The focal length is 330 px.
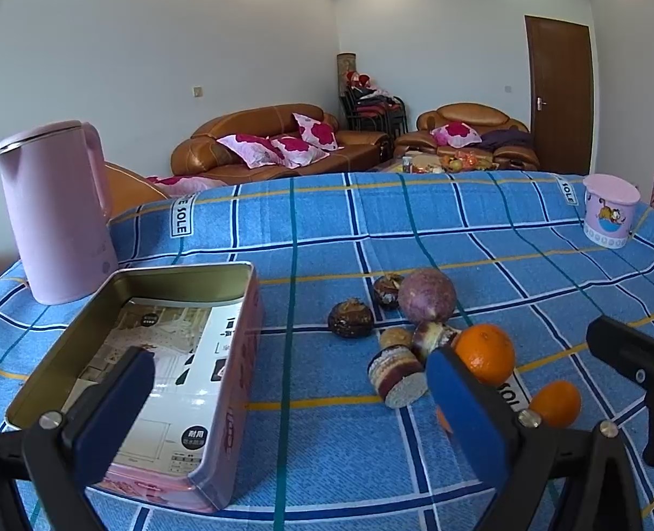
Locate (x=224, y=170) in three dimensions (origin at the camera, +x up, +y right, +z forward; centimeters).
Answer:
(65.5, -69.4, 212.3)

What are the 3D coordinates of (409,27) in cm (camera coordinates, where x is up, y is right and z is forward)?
(301.1, 116.0, 332.2)

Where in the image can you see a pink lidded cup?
[610,209]

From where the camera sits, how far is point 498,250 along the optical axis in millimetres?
370

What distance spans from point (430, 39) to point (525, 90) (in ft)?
4.378

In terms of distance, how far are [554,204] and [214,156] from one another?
2207 mm

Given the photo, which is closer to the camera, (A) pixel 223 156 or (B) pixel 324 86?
(A) pixel 223 156

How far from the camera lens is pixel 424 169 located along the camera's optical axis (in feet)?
6.199

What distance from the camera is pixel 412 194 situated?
43.4cm

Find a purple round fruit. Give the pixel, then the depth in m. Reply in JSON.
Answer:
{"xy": [426, 295], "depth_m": 0.245}

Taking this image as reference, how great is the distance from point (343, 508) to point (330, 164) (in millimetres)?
2519

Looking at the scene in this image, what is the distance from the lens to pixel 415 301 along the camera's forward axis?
0.248 m

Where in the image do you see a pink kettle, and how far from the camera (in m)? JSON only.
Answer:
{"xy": [56, 216], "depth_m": 0.276}

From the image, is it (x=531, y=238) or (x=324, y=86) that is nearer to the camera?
(x=531, y=238)

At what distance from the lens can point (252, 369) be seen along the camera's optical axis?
0.227m

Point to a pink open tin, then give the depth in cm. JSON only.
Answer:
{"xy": [239, 361], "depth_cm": 19.7}

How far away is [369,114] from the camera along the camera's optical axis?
3601mm

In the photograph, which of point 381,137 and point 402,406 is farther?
point 381,137

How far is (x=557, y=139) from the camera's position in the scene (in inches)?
121.69

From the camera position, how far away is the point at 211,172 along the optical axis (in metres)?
2.152

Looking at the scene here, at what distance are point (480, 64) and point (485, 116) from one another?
781mm
